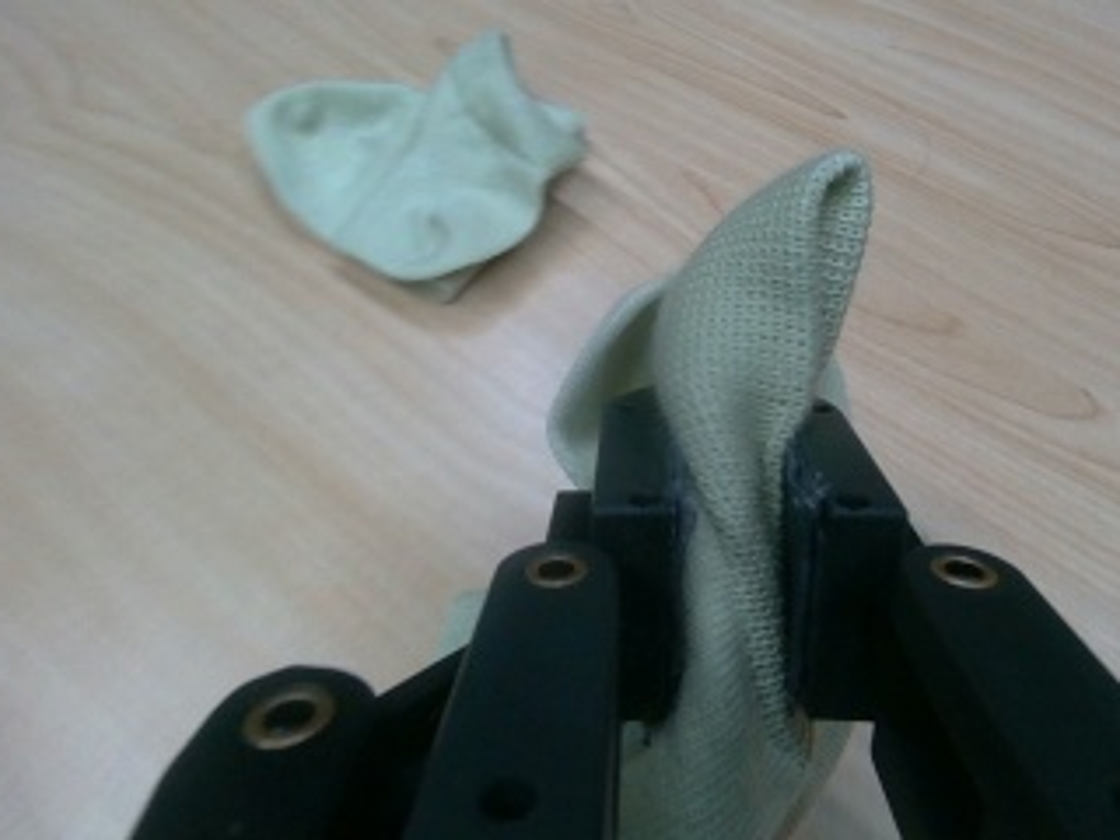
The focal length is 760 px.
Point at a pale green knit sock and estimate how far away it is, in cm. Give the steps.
Pixel: (411, 169)
Edges: (322, 237), (510, 58)
Apparent size = √((510 − 322)² + (237 − 58)²) = 260 px
Physical size ≈ 8.0 cm
Depth = focal length × physical size / apparent size = 760 × 8.0 / 260 = 23.4 cm
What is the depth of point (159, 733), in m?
0.159
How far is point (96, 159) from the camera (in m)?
0.252
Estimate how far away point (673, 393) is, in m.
0.089
